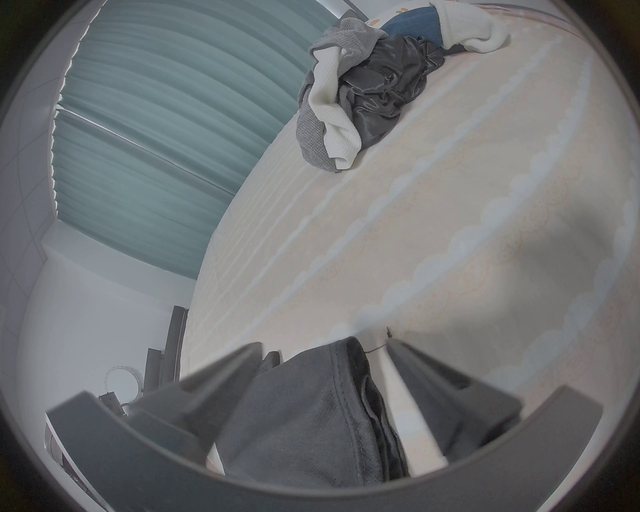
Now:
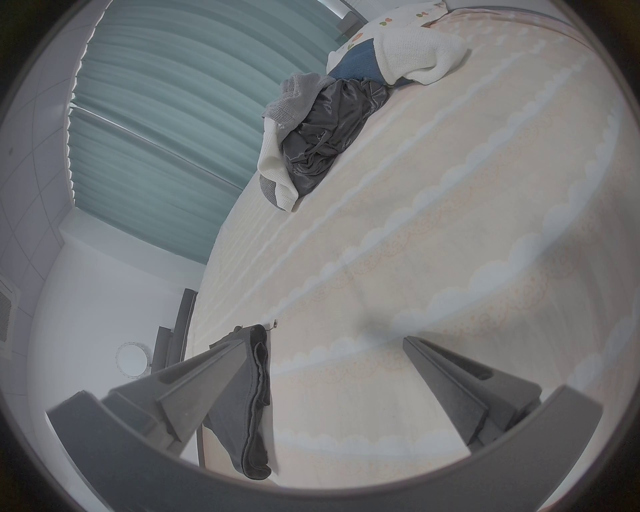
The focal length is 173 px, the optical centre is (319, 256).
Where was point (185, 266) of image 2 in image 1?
[175, 282]
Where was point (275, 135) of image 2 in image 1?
[337, 63]
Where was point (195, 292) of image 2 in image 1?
[186, 309]
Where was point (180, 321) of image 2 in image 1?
[171, 342]
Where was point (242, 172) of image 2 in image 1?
[236, 177]
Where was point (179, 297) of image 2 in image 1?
[168, 315]
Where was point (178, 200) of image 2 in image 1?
[166, 210]
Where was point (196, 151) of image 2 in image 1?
[187, 155]
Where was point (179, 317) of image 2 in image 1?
[169, 337]
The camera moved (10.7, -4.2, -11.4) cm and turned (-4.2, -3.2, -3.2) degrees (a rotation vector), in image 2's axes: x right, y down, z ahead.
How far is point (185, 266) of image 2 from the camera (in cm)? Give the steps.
Same point in image 1: (175, 282)
Lens distortion: too large to triangulate
Depth ≈ 224.6 cm
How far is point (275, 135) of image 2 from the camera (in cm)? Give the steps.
Same point in image 1: (337, 63)
Lens distortion: too large to triangulate
Depth ≈ 22.7 cm
